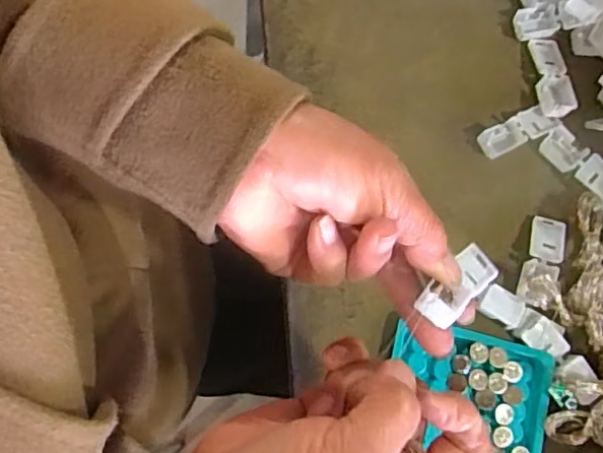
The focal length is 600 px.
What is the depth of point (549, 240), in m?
0.36
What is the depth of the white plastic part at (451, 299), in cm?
27.1
